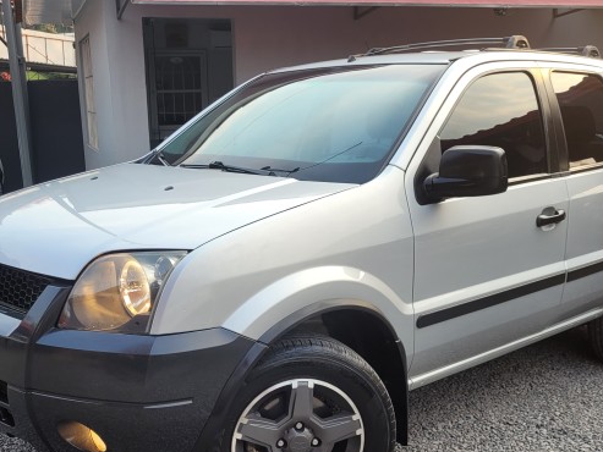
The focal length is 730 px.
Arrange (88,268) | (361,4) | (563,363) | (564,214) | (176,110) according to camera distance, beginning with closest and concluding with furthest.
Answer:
(88,268) < (564,214) < (563,363) < (361,4) < (176,110)

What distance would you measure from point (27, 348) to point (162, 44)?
9088 mm

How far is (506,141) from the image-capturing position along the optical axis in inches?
131

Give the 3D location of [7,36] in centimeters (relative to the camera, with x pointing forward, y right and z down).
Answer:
(891, -360, -233)

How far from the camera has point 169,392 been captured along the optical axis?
7.11 ft

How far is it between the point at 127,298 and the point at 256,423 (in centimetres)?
61

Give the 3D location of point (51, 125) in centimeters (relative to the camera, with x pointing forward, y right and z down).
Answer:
(1279, -441, -178)

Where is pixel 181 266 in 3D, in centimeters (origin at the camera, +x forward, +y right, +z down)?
(221, -37, 13)

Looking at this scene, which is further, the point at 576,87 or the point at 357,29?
the point at 357,29

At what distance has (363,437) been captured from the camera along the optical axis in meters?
2.58

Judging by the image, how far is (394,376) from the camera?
2.79 m

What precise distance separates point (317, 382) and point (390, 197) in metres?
0.75

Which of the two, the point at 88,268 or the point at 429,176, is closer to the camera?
the point at 88,268

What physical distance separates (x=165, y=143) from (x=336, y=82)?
3.18 ft

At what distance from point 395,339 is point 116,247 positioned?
42.8 inches

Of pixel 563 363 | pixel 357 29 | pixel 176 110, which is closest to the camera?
pixel 563 363

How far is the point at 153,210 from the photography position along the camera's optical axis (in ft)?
8.31

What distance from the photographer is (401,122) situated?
300 centimetres

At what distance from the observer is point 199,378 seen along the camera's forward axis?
220 cm

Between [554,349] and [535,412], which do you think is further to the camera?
[554,349]

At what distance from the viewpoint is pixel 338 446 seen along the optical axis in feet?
8.59

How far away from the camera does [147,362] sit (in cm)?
213

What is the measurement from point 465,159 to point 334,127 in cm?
69
